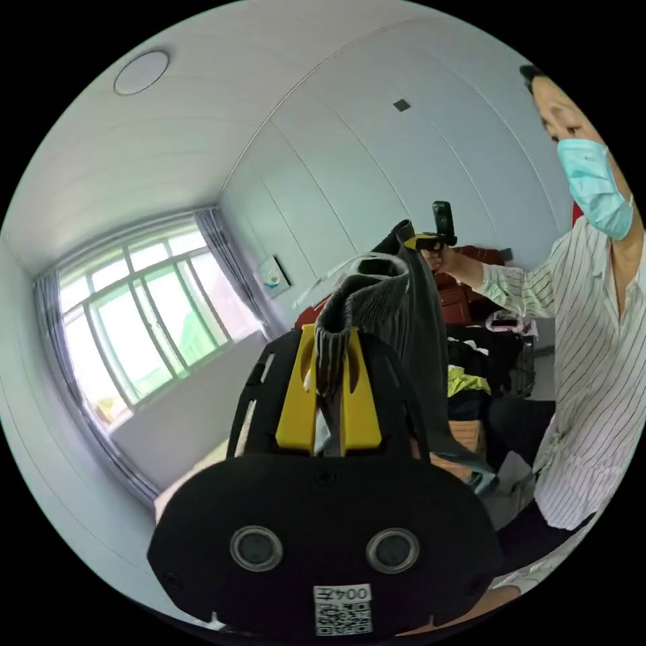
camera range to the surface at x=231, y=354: 245.5 cm
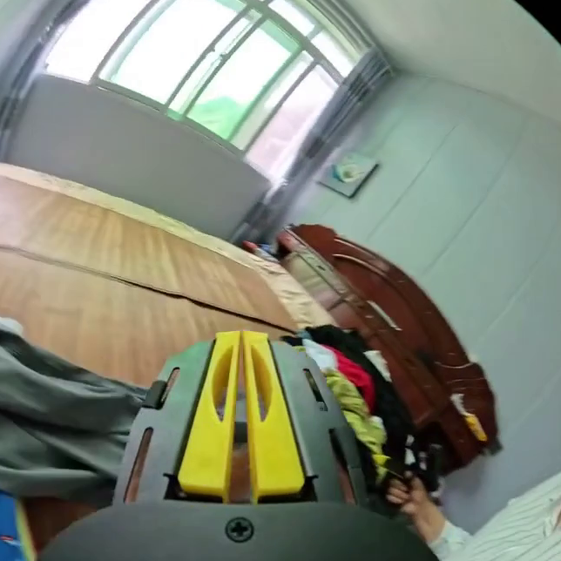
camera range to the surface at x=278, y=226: 302.1 cm
